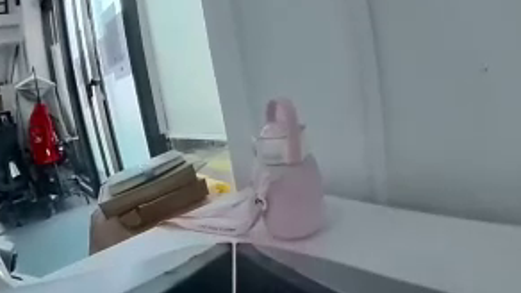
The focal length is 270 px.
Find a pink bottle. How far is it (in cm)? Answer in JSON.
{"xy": [286, 175], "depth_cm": 35.6}
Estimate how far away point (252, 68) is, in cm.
60.6
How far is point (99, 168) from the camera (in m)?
2.52
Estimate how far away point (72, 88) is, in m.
2.43
